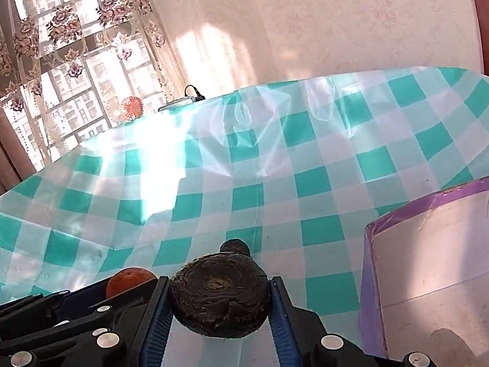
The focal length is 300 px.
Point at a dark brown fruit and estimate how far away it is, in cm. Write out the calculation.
Position in the image: (219, 293)
Edges: (170, 295), (269, 295)
Apparent size = 269 − 170 = 99 px
Physical size ≈ 3.8 cm
Depth = focal length × physical size ÷ apparent size = 300 × 3.8 ÷ 99 = 11.5 cm
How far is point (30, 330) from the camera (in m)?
0.145
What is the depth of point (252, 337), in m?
0.287
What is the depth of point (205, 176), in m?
0.562
